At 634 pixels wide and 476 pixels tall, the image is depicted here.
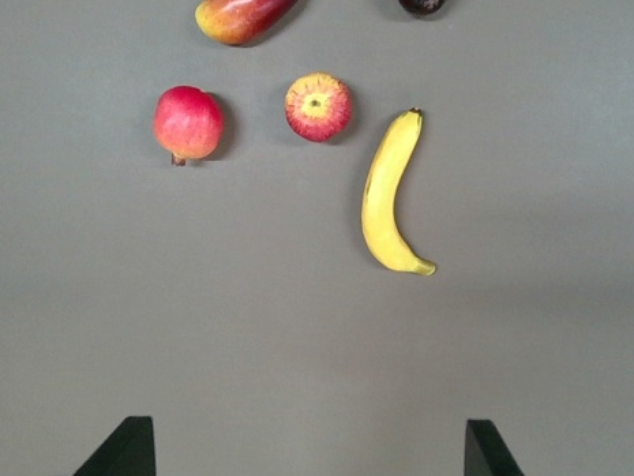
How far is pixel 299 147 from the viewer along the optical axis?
2.073 feet

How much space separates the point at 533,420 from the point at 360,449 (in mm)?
226

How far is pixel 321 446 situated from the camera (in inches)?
27.34

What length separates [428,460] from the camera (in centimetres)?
68.0

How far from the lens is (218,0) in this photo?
566 mm

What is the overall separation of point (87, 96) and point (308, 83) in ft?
0.93

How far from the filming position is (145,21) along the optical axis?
0.63 meters

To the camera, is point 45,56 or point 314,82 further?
point 45,56

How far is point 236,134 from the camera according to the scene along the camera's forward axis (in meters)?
0.64

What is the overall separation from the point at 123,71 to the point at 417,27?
0.35 metres

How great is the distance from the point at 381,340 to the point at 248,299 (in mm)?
174

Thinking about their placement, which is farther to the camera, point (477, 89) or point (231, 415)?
point (231, 415)

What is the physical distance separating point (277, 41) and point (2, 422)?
0.63 metres

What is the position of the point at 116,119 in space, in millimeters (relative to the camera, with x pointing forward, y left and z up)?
(651, 241, 143)

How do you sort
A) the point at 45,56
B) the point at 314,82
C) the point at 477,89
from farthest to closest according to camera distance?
1. the point at 45,56
2. the point at 477,89
3. the point at 314,82

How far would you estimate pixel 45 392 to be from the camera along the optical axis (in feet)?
2.39

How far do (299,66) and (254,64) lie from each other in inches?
2.08

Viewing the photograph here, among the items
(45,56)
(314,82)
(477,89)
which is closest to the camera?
(314,82)

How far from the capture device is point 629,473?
0.65 metres

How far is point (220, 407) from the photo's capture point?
70.2 centimetres

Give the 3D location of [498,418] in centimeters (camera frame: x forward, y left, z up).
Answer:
(65.9, -23.2, -23.1)

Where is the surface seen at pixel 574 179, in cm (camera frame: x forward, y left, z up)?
(59.9, -30.0, 6.8)
